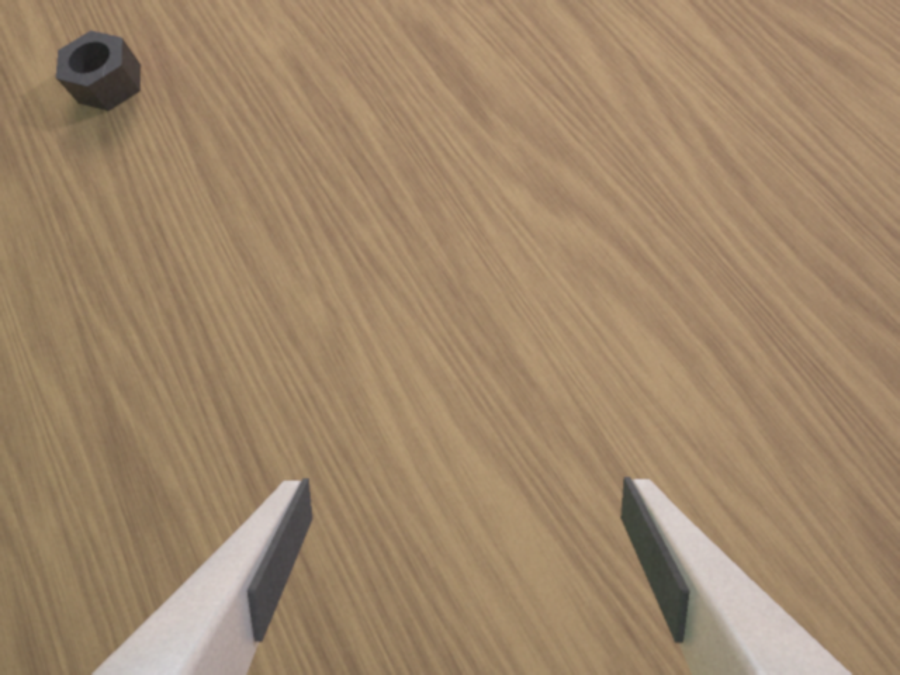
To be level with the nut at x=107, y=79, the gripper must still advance 19.9 centimeters.
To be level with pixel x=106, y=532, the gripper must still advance 8.0 centimeters.
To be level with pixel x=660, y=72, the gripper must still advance 20.1 centimeters.
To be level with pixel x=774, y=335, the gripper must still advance 11.6 centimeters.
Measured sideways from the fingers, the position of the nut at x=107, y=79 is 17.1 centimeters to the left.
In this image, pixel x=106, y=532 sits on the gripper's left.
